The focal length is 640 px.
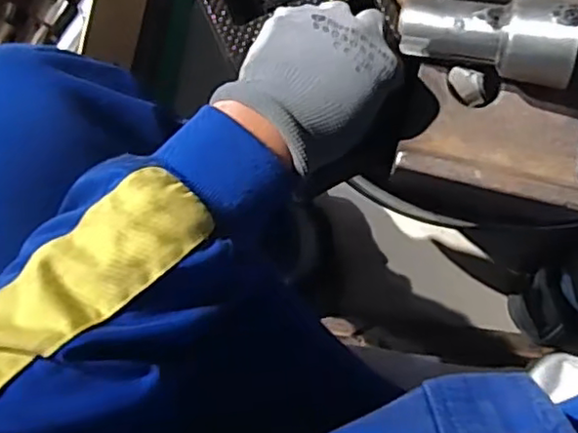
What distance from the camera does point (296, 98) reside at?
0.328 meters

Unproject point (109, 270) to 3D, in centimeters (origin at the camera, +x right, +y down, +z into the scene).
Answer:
(-7.6, 2.1, 27.7)

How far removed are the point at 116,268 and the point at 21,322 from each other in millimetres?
42

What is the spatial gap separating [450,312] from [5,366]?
0.604 meters

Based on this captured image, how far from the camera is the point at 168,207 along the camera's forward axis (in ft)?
0.937

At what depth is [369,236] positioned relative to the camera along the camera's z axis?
77.8cm

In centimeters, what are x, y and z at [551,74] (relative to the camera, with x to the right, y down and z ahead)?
(14.1, -7.8, 33.3)

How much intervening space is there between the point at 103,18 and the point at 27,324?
34.7 cm

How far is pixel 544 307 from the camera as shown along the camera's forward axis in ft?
2.226

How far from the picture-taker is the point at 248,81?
0.332m

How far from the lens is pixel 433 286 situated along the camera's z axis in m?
0.778

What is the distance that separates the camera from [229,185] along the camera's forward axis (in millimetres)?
312

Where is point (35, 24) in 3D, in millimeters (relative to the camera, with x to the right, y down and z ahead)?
(-291, -223, 706)

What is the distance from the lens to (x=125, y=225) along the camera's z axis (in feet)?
0.921

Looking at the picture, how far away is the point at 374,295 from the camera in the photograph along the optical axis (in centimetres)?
78.2
